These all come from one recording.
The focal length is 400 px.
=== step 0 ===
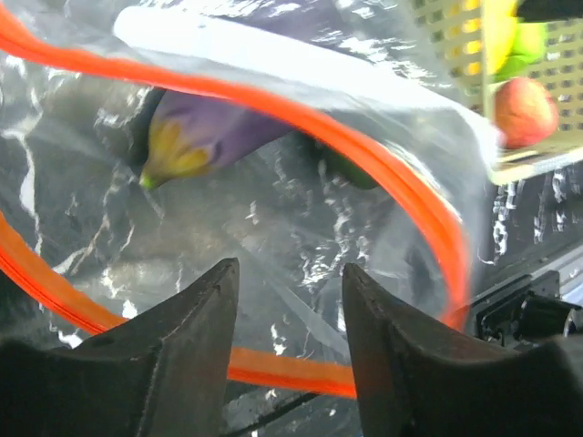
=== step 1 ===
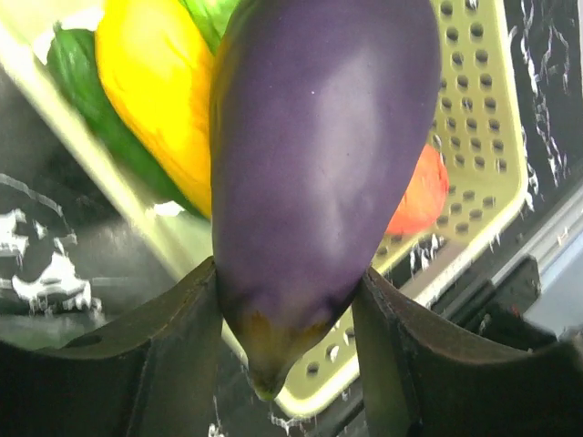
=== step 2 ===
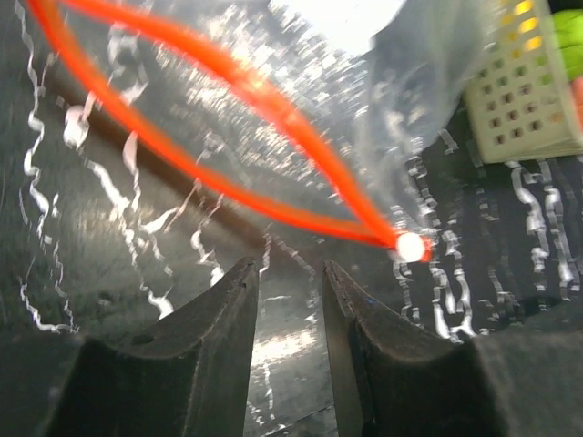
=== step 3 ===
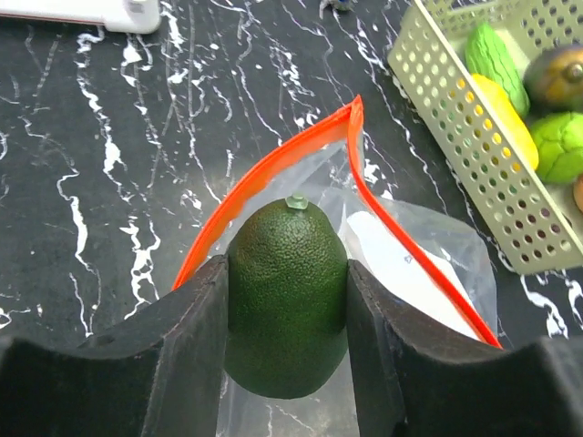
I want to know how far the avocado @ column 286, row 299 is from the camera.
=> 0.129 m
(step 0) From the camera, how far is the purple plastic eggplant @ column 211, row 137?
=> 0.200 m
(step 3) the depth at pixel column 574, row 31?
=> 0.430 m
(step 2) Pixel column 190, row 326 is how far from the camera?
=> 0.083 m
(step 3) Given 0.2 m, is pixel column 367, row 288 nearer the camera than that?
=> Yes
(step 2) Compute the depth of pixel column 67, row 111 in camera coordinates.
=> 0.205 m
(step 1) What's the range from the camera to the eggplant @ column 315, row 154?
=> 0.105 m
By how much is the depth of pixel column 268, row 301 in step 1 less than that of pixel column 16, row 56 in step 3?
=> 0.237 m
